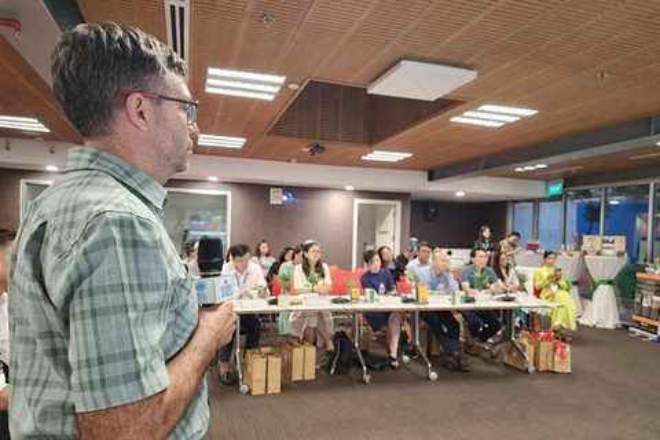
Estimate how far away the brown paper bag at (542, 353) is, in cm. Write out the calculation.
Endpoints: (542, 340), (542, 371)
True span ~ 35.4 cm
Span in pixels = 371 - 340 = 31 px
Focal length ~ 430 px
Distance from the camera = focal length * true span / span in pixels = 430 * 35.4 / 31 = 491.0 cm
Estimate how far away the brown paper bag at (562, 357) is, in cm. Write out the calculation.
Endpoints: (561, 342), (562, 373)
True span ~ 34.9 cm
Span in pixels = sqrt((562 - 561)**2 + (373 - 342)**2) = 31 px
Distance from the camera = focal length * true span / span in pixels = 430 * 34.9 / 31 = 484.1 cm
